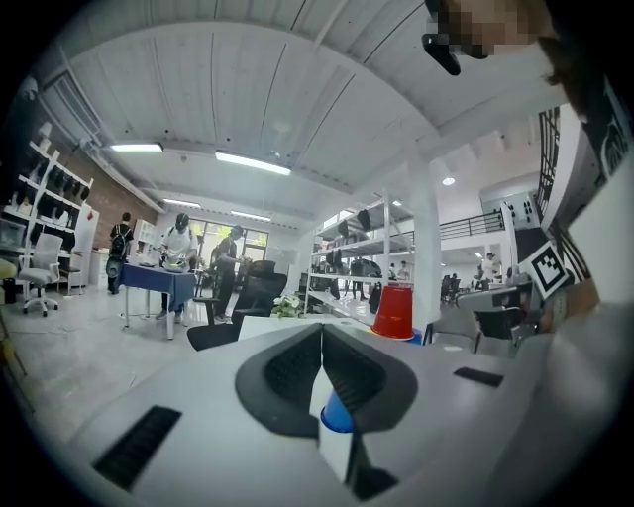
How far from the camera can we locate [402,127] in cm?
145.6

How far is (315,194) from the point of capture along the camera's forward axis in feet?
11.442

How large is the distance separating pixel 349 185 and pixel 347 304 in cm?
237.1

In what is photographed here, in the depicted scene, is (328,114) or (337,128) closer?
(328,114)

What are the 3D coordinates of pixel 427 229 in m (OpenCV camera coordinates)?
(1.174, -0.249, 1.406)

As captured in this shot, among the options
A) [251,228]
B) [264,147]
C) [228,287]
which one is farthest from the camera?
[251,228]

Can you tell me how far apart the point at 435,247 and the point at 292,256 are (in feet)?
14.850

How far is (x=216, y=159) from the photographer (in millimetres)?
2254

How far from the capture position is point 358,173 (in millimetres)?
2588

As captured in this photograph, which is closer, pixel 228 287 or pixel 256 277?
pixel 256 277

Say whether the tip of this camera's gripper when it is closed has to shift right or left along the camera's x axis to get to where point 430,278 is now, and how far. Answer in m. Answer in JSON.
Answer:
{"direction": "right", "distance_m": 1.125}

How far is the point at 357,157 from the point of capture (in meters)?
2.196

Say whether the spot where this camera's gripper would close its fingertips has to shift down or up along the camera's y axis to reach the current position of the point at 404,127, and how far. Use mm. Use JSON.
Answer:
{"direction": "up", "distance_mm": 1678}

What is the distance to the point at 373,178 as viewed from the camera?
94.96 inches

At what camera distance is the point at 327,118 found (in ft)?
5.033

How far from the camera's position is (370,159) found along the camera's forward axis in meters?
2.180

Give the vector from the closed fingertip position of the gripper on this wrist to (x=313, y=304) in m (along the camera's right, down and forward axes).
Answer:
(-0.145, 1.285, 3.585)

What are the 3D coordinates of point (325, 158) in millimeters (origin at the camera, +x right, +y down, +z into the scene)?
(110, -1585, 2299)

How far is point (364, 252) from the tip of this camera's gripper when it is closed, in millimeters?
2194

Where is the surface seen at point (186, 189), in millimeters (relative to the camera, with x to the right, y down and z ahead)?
(-3604, -1712, 3123)

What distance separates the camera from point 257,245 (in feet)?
16.066

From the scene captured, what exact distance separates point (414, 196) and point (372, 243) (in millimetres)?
813

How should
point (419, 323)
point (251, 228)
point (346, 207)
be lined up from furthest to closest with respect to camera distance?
point (251, 228) > point (346, 207) > point (419, 323)

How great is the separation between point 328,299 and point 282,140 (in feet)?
8.404

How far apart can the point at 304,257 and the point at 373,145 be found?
4250mm

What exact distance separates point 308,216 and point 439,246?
12.392ft

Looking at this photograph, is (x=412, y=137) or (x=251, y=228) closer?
(x=412, y=137)
